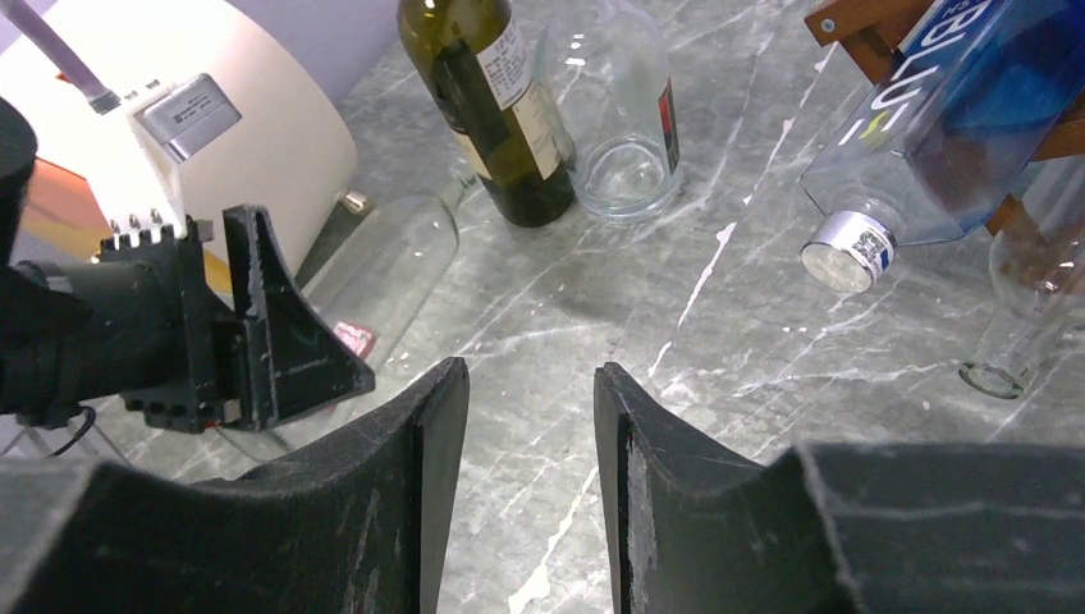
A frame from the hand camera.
Horizontally in the image, is the wine bottle @ (x=465, y=44) on the left or the right of the blue-labelled bottle @ (x=920, y=163)?
Left.
Which way along the image's horizontal axis does the wine bottle @ (x=465, y=44) need to go to meet the silver cap @ (x=848, y=250)? Reply with left or right.
Right.
Camera-relative depth: does the blue-labelled bottle @ (x=920, y=163) move closer or farther to get to the wine bottle @ (x=465, y=44)?
Farther.
Is the silver cap @ (x=848, y=250) slimmer than 0.049 m? (yes/no)
Yes.
Direction in the image for moving the wine bottle @ (x=465, y=44) to the blue-labelled bottle @ (x=920, y=163)? Answer up or down.
Down.
In the image, to move the wine bottle @ (x=465, y=44) to the silver cap @ (x=848, y=250), is the direction down or up?
Down.
